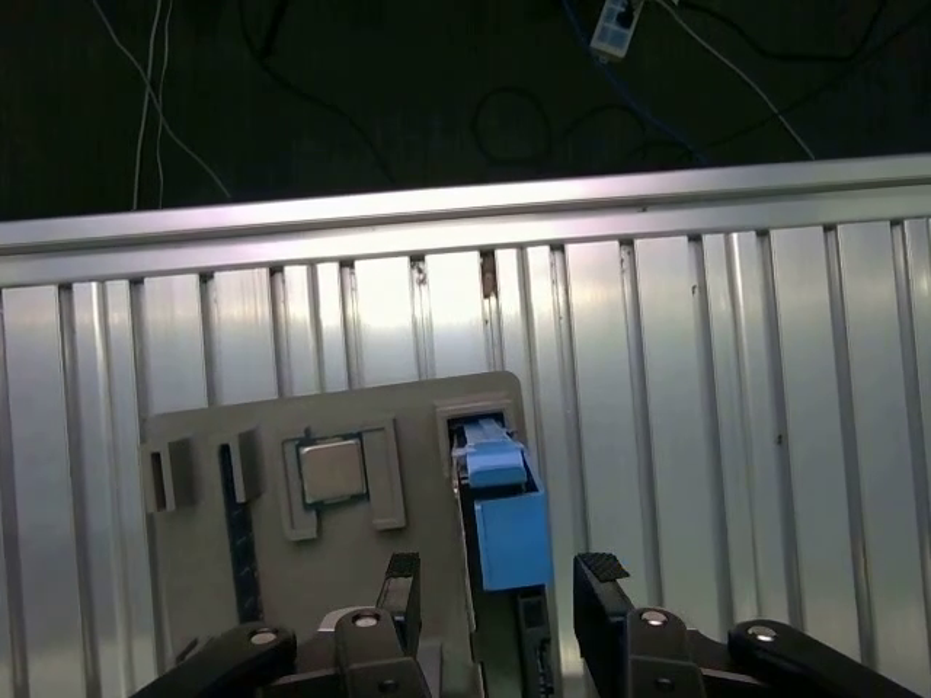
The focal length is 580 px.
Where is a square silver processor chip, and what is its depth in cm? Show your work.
Position in the image: (330, 466)
Edges: (302, 475), (362, 468)
Size in pixels = √((362 - 302)² + (475 - 468)²) = 60 px
Physical size ≈ 3.2 cm
Distance from the camera = focal length · physical size / size in pixels = 580 · 3.2 / 60 = 30.9 cm
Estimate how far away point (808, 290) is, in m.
0.332
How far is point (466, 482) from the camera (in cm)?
17.0
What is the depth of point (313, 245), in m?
0.328
